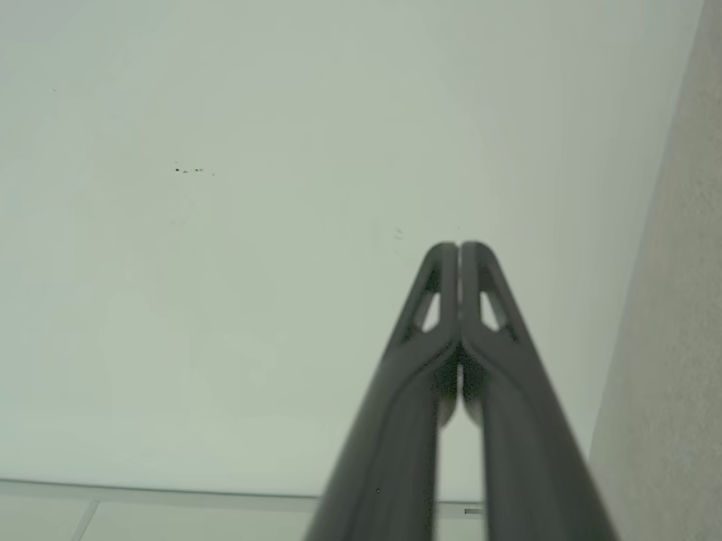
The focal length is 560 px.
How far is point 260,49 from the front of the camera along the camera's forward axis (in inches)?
19.73

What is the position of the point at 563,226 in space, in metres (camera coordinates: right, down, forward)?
(0.213, -0.046, 0.559)

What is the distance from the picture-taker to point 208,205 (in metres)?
0.599

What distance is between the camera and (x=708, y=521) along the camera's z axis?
0.898 ft

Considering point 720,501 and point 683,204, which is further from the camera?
point 683,204

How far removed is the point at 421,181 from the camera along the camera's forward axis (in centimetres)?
54.2

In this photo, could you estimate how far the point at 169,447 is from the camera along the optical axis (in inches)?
32.90

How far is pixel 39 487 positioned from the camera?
3.001 ft

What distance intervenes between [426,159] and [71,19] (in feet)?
1.124

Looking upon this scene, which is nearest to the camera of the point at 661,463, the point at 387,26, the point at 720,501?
the point at 720,501

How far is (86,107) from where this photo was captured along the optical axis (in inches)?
22.24

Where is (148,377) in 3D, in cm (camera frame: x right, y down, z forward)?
(-26.3, 13.3, 76.1)

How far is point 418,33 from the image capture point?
0.468 m

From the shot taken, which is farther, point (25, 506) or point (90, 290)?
point (25, 506)

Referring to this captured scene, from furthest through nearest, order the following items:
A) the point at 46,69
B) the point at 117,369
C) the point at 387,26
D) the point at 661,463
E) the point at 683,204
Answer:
the point at 117,369
the point at 46,69
the point at 387,26
the point at 661,463
the point at 683,204

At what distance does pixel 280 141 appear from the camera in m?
0.544

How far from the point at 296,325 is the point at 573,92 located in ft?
1.329

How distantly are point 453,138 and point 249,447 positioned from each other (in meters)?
0.537

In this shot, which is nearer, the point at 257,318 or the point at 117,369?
the point at 257,318

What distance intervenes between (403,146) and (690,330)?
12.38 inches

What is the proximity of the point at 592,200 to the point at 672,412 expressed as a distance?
0.268 metres

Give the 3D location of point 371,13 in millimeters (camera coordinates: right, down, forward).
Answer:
(8, -222, 467)

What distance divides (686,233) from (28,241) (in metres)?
0.656
